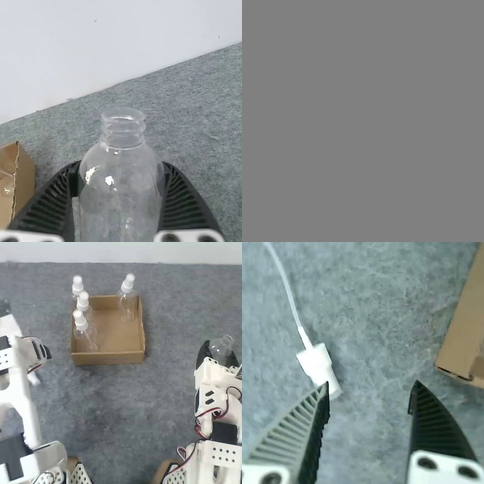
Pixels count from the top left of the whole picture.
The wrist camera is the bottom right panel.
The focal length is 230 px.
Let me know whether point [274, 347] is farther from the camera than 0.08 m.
Yes
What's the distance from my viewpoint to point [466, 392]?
Maybe 19.0 cm.
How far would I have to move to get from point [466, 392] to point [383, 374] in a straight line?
It's about 6.9 cm.
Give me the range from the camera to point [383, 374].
Point [383, 374] sits about 18.4 cm away.
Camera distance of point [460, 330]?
I'd estimate 16.1 cm.
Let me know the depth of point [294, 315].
Roughly 17.3 cm from the viewpoint.
